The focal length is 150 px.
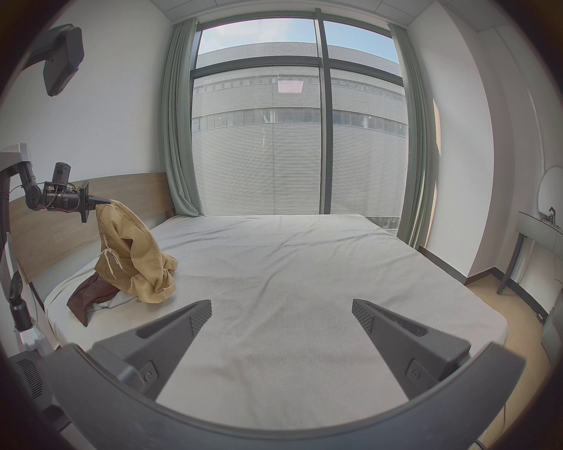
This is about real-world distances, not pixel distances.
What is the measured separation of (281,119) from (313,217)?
1.02 metres

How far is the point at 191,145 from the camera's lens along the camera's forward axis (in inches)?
49.35

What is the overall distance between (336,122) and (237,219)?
1314mm

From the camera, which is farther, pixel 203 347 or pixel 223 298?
pixel 223 298

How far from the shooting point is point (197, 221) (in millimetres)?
1262

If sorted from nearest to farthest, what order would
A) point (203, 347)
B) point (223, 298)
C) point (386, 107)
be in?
1. point (203, 347)
2. point (223, 298)
3. point (386, 107)

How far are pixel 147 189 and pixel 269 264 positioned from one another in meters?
1.31

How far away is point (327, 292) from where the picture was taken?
0.46 m

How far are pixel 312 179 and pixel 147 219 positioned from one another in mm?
1652

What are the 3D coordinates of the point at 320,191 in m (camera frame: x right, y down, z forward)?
(0.411, -0.357, 1.551)

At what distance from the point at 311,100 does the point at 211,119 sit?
3.452 feet

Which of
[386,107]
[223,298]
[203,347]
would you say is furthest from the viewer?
[386,107]

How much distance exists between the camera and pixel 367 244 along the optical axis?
80.2 centimetres

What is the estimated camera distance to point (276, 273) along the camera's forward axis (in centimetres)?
57.6

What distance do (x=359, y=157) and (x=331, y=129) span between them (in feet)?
1.28

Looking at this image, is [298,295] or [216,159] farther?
[216,159]

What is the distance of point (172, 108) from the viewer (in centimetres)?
105.0

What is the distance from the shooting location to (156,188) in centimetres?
117.0

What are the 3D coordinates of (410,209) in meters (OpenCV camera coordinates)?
(1.380, -0.171, 1.308)

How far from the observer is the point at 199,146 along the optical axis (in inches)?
54.48

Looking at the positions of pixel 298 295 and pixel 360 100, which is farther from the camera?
pixel 360 100

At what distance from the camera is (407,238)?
139.6cm

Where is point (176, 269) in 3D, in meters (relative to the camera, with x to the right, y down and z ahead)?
(-0.459, 0.193, 0.574)
